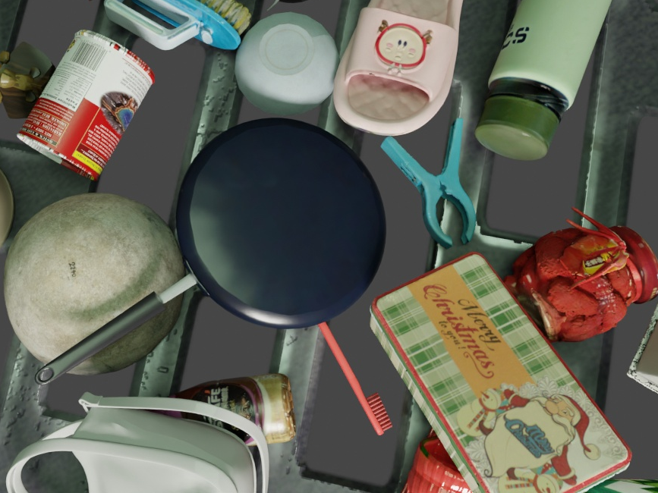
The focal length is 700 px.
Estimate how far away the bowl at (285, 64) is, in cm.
68.4
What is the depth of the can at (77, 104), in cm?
66.9
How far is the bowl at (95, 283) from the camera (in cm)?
64.3
